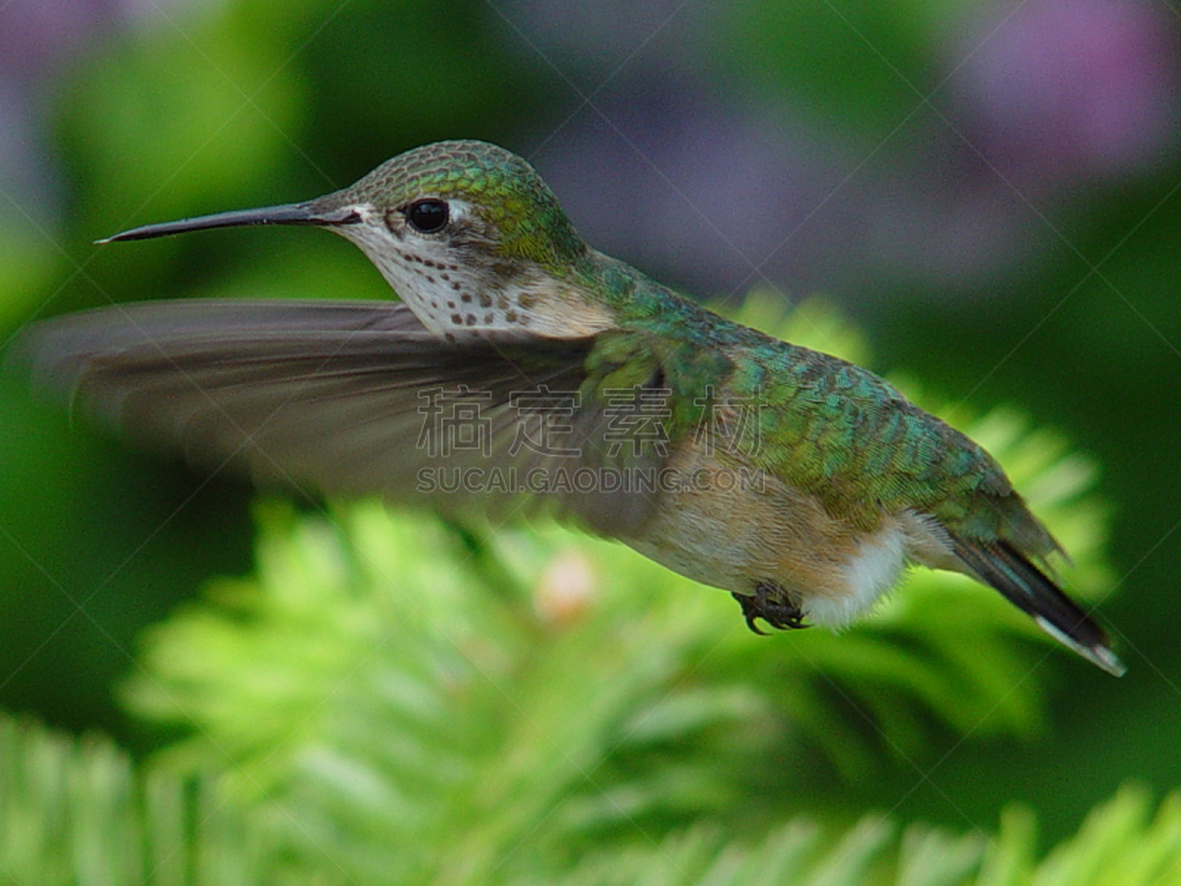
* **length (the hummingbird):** 8.0 cm.
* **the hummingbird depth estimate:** 14.6 cm.
